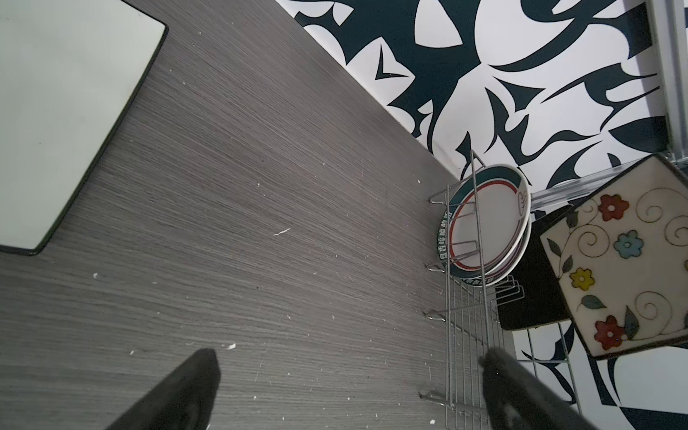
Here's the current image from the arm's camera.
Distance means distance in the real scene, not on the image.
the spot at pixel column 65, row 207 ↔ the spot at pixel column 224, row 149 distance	140 mm
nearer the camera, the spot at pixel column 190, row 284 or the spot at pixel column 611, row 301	The spot at pixel column 190, row 284
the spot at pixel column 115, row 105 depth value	222 mm
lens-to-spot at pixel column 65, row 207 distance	185 mm
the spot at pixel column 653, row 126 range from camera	586 mm
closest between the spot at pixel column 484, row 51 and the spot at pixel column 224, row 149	The spot at pixel column 224, row 149
